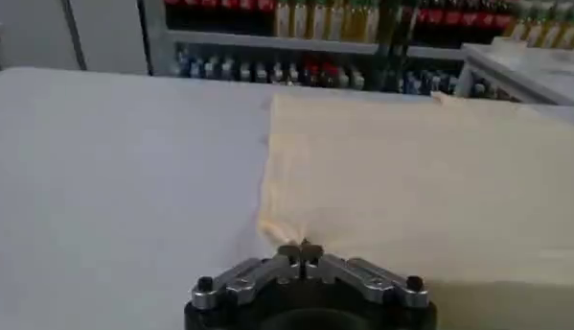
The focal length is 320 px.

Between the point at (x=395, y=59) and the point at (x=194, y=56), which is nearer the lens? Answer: point at (x=395, y=59)
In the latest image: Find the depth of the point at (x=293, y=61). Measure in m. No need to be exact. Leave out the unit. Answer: 1.5
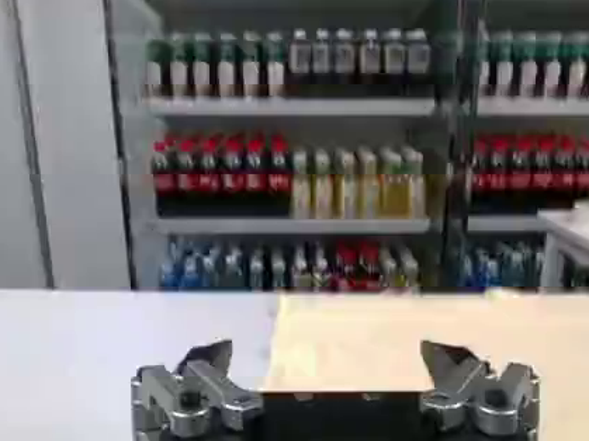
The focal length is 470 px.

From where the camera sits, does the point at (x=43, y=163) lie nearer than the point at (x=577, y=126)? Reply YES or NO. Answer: NO.
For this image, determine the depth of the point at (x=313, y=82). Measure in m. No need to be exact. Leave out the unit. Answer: 1.4
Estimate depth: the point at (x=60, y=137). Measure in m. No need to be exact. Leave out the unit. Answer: 2.0
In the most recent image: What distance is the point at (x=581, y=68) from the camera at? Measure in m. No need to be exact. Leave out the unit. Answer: 1.4
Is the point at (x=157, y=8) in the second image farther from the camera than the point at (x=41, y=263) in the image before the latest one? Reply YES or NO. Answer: YES.
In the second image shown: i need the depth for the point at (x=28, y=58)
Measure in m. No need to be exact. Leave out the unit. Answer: 1.9
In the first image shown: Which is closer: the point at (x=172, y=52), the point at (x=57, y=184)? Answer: point at (x=57, y=184)
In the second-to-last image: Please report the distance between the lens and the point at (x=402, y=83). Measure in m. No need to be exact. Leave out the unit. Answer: 1.4
